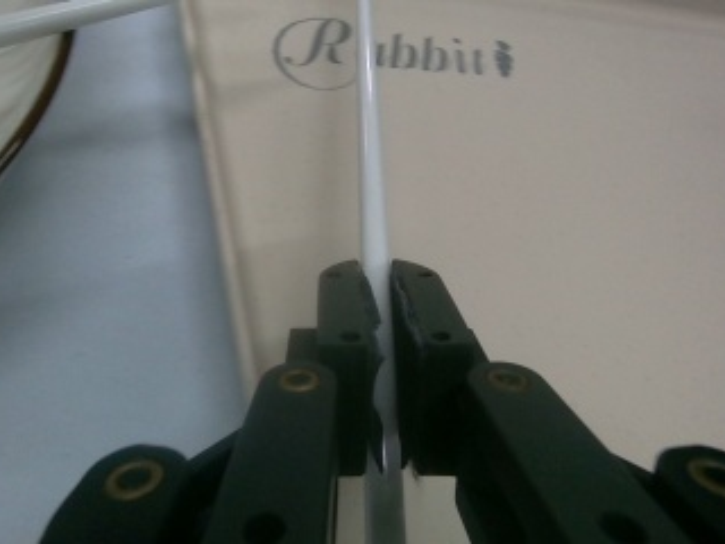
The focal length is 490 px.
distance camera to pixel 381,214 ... 12.4 cm
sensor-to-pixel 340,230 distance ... 13.8 cm
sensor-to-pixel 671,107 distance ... 23.2 cm
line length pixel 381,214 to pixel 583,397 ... 8.5 cm
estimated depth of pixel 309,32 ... 16.4 cm
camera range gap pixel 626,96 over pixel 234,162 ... 8.7 cm
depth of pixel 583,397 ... 15.1 cm
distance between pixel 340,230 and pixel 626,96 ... 16.0 cm
